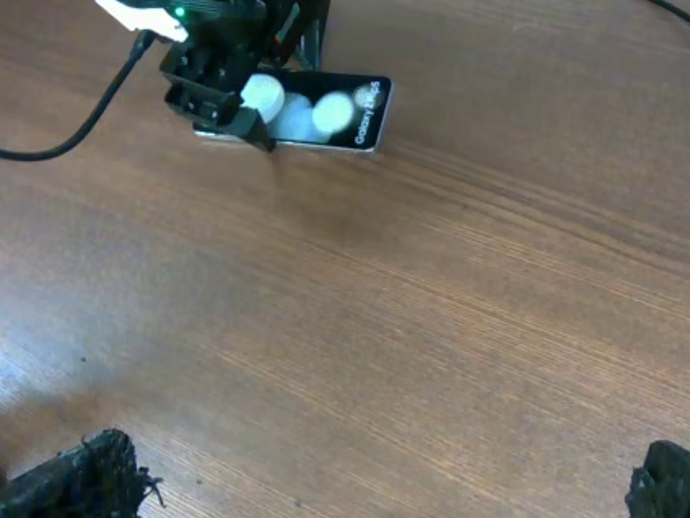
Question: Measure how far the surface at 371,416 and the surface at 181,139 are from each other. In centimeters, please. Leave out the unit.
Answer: 29.2

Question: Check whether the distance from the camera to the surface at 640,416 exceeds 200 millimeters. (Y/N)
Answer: Y.

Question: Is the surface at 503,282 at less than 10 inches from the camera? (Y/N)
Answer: N.

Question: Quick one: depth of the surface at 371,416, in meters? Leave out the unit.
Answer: 0.348

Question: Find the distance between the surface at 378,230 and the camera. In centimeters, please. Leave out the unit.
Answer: 39.6

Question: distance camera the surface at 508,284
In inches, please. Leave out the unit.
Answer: 14.0

